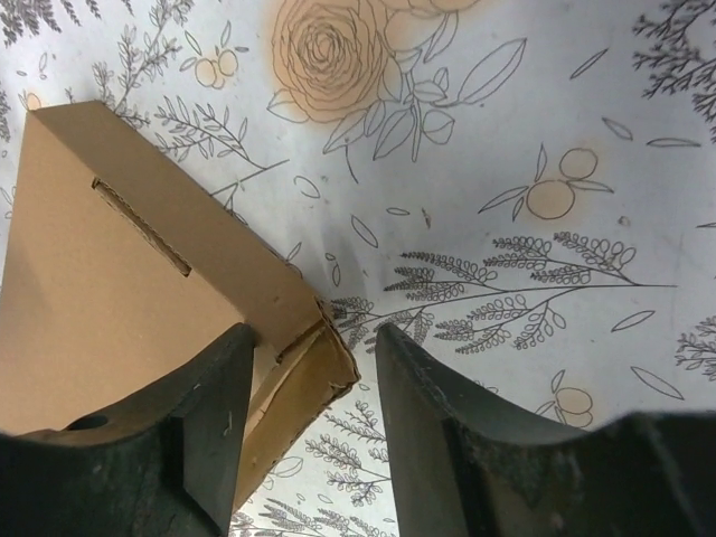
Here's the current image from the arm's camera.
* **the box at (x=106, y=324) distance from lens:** 180 millimeters
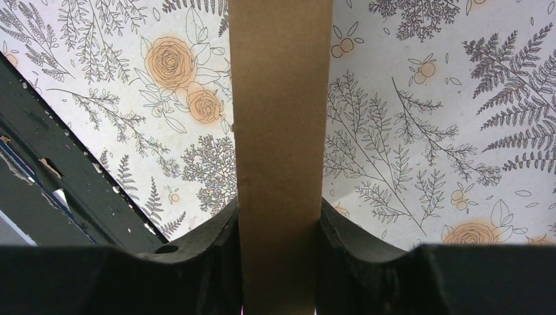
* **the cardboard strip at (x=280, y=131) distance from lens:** 89 millimeters
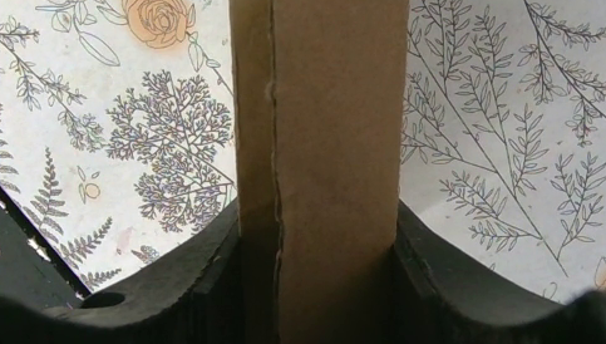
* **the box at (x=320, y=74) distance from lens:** 86 millimeters
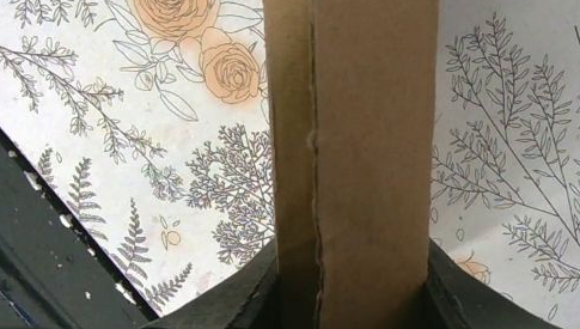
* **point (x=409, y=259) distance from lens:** 100 millimeters
